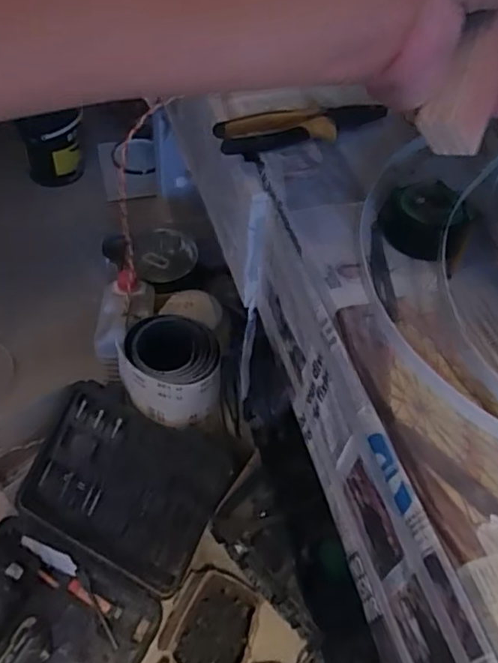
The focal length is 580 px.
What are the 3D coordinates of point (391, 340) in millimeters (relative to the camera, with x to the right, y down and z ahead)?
(109, 5, 453)

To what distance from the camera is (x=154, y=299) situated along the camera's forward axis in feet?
4.061

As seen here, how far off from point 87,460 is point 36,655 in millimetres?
297

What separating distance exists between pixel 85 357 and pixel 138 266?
23.3 centimetres

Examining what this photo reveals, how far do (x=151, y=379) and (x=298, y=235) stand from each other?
0.521 meters

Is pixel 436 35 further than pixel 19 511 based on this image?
No

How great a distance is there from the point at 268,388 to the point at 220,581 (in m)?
0.328

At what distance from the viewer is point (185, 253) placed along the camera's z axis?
4.216 feet

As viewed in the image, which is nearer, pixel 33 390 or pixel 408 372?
pixel 408 372

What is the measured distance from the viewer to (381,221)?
20.68 inches

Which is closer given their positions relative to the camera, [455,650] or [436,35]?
[436,35]

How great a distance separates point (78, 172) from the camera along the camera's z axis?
168.9cm

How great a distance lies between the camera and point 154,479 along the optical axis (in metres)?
1.063

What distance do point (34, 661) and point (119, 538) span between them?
0.675 ft

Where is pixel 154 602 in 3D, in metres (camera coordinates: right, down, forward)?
(-0.156, 0.438, 1.013)

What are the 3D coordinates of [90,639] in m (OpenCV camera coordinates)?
(-0.253, 0.483, 0.987)

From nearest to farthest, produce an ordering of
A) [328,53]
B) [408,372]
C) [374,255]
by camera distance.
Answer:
[328,53] < [408,372] < [374,255]

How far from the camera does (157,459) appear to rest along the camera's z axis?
1067mm

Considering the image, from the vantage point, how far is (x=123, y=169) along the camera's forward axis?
1740 mm

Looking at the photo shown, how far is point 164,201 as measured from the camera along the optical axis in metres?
1.618

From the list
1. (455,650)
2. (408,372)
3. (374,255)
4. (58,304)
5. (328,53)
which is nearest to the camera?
(328,53)

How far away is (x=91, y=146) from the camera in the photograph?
1.782 meters
